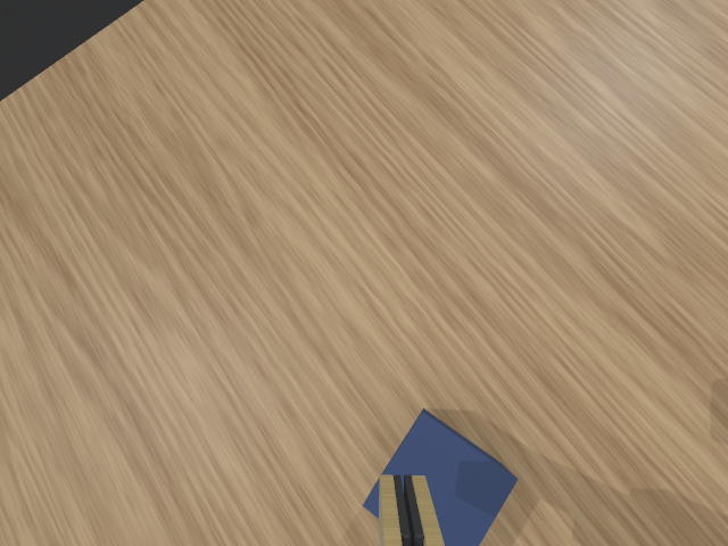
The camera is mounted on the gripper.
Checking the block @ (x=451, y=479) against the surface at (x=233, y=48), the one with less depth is the block @ (x=451, y=479).
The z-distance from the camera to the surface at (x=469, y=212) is twenty-two centimetres.
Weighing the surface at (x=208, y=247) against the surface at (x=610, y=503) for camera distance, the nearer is the surface at (x=610, y=503).
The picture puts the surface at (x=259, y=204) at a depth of twenty-three centimetres.
